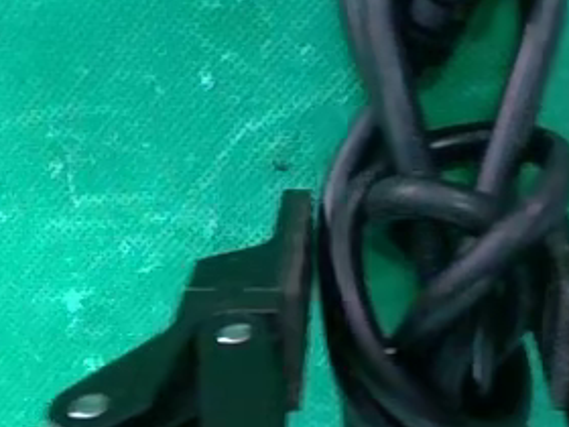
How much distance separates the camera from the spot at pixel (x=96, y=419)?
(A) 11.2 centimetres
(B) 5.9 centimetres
A

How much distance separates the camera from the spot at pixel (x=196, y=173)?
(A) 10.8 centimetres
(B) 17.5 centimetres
B

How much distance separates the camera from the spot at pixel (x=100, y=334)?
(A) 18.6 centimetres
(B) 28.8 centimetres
A

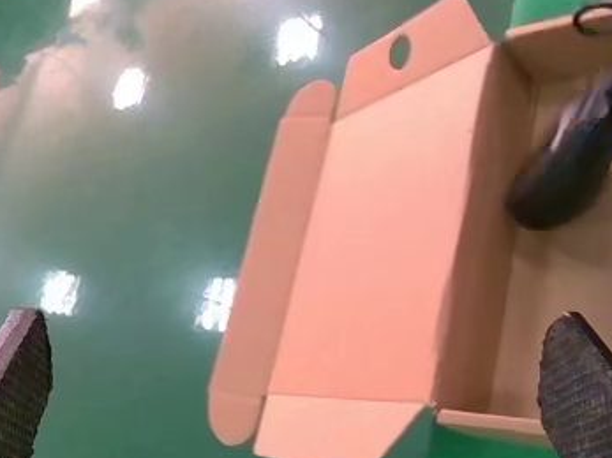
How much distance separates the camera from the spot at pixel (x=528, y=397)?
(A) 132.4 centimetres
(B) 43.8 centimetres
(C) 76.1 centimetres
B

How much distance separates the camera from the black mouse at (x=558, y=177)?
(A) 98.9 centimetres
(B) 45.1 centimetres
B

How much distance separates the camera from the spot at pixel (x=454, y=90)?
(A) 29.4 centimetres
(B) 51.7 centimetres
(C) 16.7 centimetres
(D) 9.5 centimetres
B

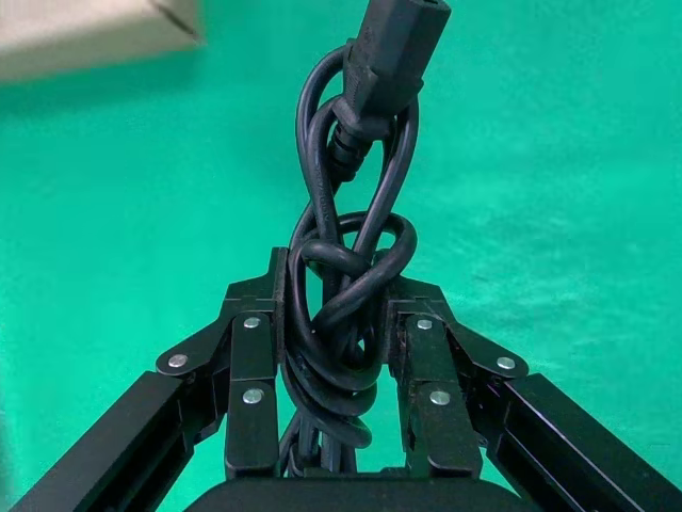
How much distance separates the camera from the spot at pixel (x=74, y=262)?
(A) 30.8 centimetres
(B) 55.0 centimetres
A

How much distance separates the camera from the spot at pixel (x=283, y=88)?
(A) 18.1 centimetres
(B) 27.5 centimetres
B

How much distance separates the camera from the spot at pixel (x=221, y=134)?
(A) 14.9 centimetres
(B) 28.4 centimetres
B

